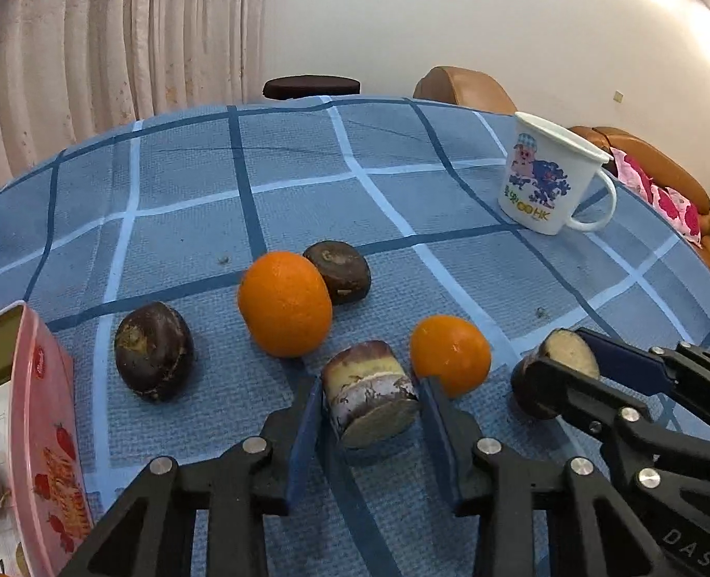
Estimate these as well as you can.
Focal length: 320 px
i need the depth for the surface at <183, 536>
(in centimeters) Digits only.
5.1
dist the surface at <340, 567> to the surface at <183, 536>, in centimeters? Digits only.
6.4
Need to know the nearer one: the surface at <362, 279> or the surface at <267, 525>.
surface at <267, 525>
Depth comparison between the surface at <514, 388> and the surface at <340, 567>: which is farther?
surface at <514, 388>
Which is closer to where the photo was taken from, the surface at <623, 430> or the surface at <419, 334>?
surface at <623, 430>
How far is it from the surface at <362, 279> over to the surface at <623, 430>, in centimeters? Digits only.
13.9
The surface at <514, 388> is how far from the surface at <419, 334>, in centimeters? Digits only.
5.2
